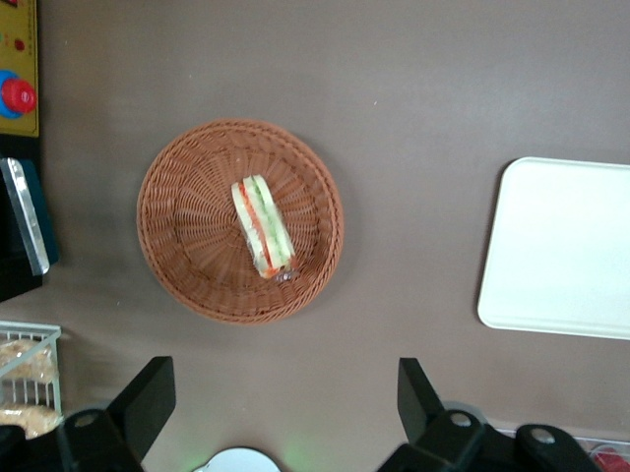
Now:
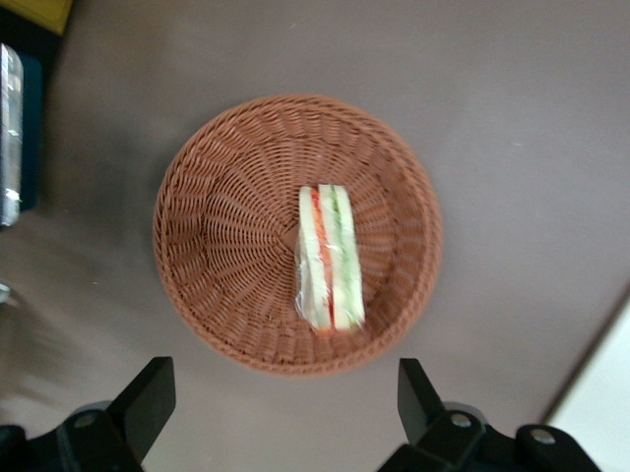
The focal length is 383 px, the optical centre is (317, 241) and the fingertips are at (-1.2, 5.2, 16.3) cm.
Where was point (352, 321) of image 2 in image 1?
[284, 260]
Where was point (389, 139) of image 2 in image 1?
[275, 132]
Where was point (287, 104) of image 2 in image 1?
[200, 132]
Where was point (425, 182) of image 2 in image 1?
[310, 152]
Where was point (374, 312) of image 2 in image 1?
[316, 256]
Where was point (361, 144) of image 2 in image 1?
[261, 141]
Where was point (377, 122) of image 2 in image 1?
[263, 123]
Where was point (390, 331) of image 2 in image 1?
[326, 265]
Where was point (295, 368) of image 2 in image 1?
[272, 314]
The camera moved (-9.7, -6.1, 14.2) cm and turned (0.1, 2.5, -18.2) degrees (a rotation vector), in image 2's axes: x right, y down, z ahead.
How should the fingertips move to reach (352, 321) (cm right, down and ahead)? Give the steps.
Same point in image 1: (284, 260)
Lens distortion: small
With the camera's turn undone = (284, 260) rotated by (-0.1, -2.5, 18.2) degrees = (263, 247)
Shift in x = 263 − 352 = -89 px
Pixels from centre = 263 − 317 = -54 px
Depth = (focal length × move right − pixels from centre × move ahead) / shift = (383 × (-9.7) − (-54) × 14.2) / (-89) = (-3715.1 − (-766.8)) / (-89) = -2948.3 / (-89) = 33.1 cm
Right of the camera = (x − centre x) × depth / focal length = (352 − 317) × 33.1 / 383 = 3.0 cm
Down from the camera = (y − centre y) × depth / focal length = (321 − 241) × 33.1 / 383 = 6.9 cm
From the fingertips = (right, down, depth) − fingertips = (3.0, 6.9, 33.1) − (-1.2, 5.2, 16.3) = (4.2, 1.7, 16.8) cm
Between the fingers? no
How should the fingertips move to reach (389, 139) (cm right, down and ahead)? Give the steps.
Same point in image 1: (275, 132)
Lens distortion: small
With the camera's turn undone = (275, 132) rotated by (-0.1, -2.5, 18.2) degrees = (295, 122)
Shift in x = 295 − 389 = -94 px
Pixels from centre = 295 − 317 = -22 px
Depth = (focal length × move right − pixels from centre × move ahead) / shift = (383 × (-9.7) − (-22) × 14.2) / (-94) = (-3715.1 − (-312.4)) / (-94) = -3402.7 / (-94) = 36.2 cm
Right of the camera = (x − centre x) × depth / focal length = (389 − 317) × 36.2 / 383 = 6.8 cm
Down from the camera = (y − centre y) × depth / focal length = (139 − 241) × 36.2 / 383 = -9.6 cm
From the fingertips = (right, down, depth) − fingertips = (6.8, -9.6, 36.2) − (-1.2, 5.2, 16.3) = (8.0, -14.8, 19.9) cm
Between the fingers? no
